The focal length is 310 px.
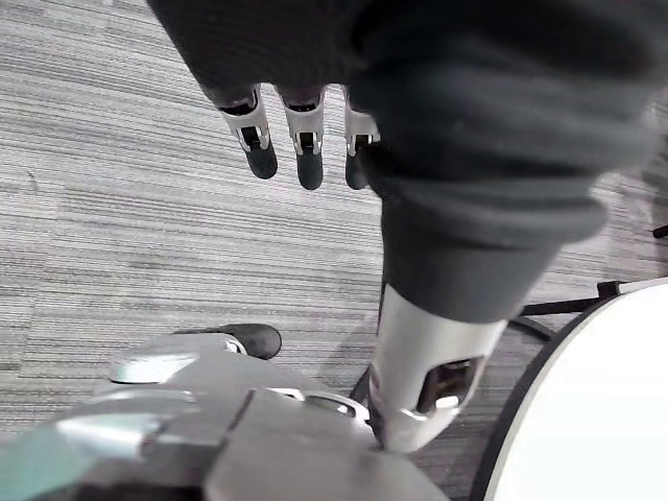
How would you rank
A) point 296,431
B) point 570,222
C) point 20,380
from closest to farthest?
point 570,222 → point 296,431 → point 20,380

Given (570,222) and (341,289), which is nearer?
(570,222)

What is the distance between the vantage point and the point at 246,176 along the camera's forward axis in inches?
25.03

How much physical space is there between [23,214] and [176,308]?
291 mm

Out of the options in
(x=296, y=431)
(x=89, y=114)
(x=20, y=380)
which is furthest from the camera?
(x=89, y=114)

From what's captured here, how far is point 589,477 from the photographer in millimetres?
273

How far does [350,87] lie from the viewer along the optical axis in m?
0.063

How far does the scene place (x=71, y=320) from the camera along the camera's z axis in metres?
0.506

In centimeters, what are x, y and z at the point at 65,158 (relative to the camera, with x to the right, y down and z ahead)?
(-48.8, -17.8, 55.5)

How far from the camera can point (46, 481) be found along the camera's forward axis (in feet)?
0.258

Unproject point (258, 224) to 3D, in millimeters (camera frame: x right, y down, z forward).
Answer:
(-165, -68, 618)

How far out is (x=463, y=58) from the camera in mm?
44

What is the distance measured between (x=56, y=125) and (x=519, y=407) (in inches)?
31.87

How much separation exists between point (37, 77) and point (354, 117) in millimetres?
759

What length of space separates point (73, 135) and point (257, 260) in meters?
0.392

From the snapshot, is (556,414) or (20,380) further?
(20,380)

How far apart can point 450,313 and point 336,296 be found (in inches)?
22.31

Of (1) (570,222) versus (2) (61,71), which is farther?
(2) (61,71)

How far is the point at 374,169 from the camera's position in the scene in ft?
0.200

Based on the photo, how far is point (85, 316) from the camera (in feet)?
1.680

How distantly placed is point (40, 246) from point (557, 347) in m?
0.742

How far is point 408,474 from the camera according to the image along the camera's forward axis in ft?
0.290

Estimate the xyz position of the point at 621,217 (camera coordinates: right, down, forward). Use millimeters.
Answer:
(774, -117, 879)
